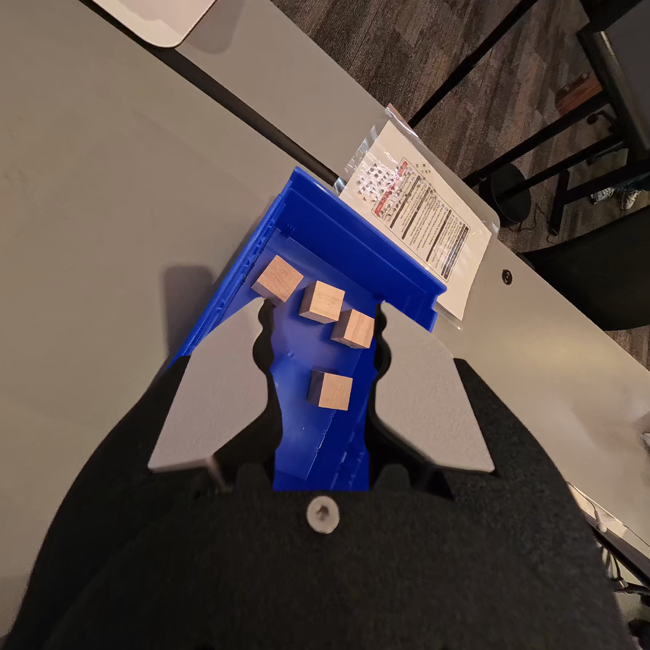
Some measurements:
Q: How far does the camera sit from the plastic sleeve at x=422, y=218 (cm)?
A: 45.1 cm
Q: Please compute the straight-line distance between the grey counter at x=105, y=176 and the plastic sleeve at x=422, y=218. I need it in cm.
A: 42.2 cm
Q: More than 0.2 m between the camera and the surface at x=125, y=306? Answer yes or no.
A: yes
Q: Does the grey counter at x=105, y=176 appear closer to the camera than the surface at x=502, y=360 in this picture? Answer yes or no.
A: yes
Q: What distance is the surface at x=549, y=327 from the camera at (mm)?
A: 626 mm
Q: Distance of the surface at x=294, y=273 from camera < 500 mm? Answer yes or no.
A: yes
